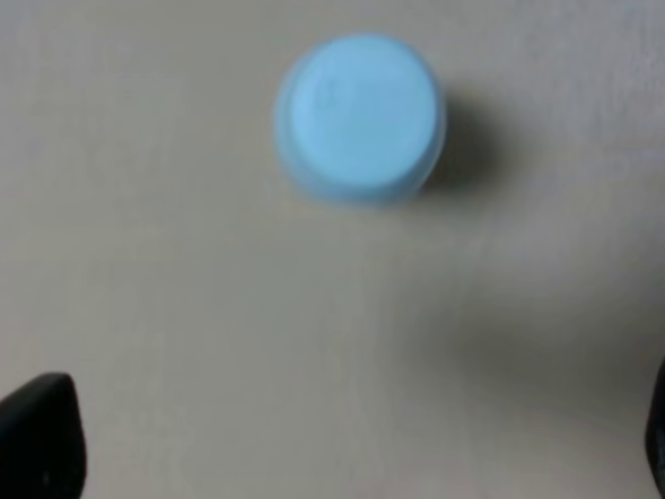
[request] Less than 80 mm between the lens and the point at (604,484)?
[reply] No.
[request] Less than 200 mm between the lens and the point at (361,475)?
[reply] No.
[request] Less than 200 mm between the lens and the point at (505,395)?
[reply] No.
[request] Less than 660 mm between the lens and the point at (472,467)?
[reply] Yes.
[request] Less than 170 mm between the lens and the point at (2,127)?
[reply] No.
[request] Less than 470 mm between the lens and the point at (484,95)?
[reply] Yes.
